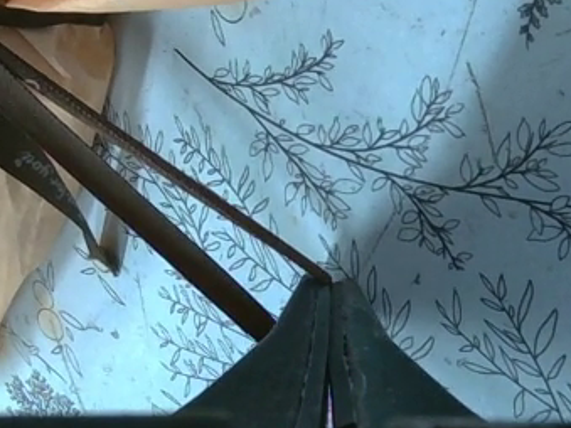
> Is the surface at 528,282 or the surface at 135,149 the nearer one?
The surface at 528,282
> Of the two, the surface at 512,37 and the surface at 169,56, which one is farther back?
The surface at 169,56
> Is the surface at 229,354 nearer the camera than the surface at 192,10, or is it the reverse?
The surface at 192,10
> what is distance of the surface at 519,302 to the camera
12.8 cm
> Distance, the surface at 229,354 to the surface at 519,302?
8.0 cm
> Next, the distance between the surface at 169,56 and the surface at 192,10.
1.3 cm
